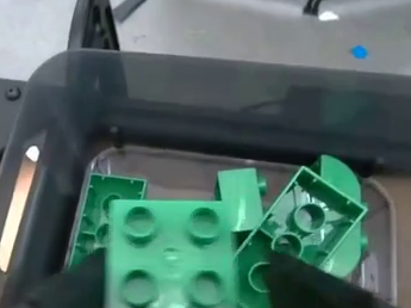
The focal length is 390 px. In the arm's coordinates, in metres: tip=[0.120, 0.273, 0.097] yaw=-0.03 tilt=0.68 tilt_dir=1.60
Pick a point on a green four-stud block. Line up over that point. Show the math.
Green four-stud block: at (165, 268)
Going straight down, the gripper lands at: (183, 277)
Gap right in the image: about -0.006 m
Gap up in the image: about 0.003 m
Image right, in the arm's axes = (cos(yaw), sin(yaw)) = (cos(-0.03), sin(-0.03)) = (1.000, -0.030)
Image up, in the arm's axes = (-sin(yaw), cos(yaw)) = (0.030, 1.000)
Move = gap right * image right + gap up * image up = -0.006 * (1.000, -0.030) + 0.003 * (0.030, 1.000) = (-0.006, 0.003) m
New position = tip + move = (0.120, 0.273) + (-0.006, 0.003) = (0.114, 0.276) m
Distance to move = sqrt((-0.006)^2 + 0.003^2) = 0.007 m
Lined up already (within 0.02 m)? 0.007 < 0.02, so yes
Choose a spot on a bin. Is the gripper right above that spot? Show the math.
Bin: at (242, 131)
Going straight down, the gripper lands at: (183, 277)
Gap right in the image: about 0.035 m
Gap up in the image: about 0.085 m
Image right, in the arm's axes = (cos(yaw), sin(yaw)) = (cos(-0.03), sin(-0.03)) = (1.000, -0.030)
Image up, in the arm's axes = (-sin(yaw), cos(yaw)) = (0.030, 1.000)
Move = gap right * image right + gap up * image up = 0.035 * (1.000, -0.030) + 0.085 * (0.030, 1.000) = (0.038, 0.084) m
New position = tip + move = (0.120, 0.273) + (0.038, 0.084) = (0.158, 0.357) m
Distance to move = sqrt(0.038^2 + 0.084^2) = 0.092 m
Lined up (within 0.02 m)? 0.092 >= 0.02, so no
